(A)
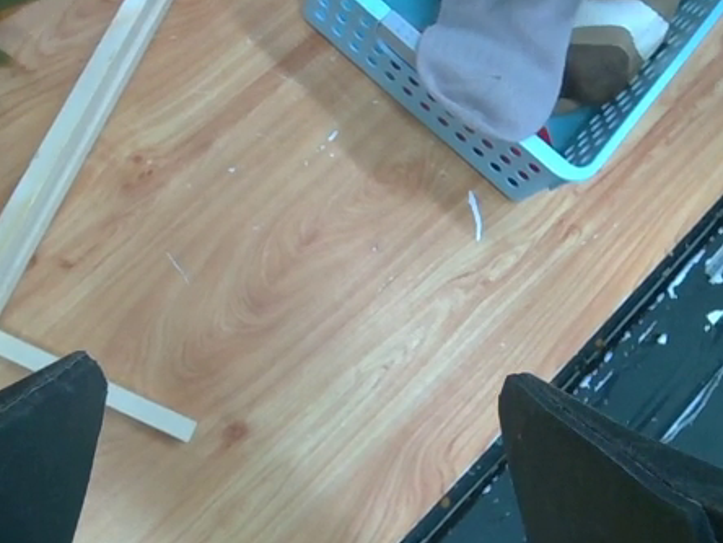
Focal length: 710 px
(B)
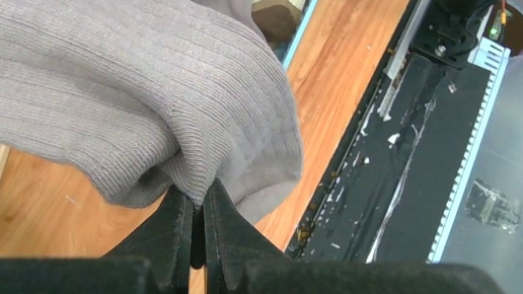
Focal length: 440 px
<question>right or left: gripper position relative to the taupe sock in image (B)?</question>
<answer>right</answer>
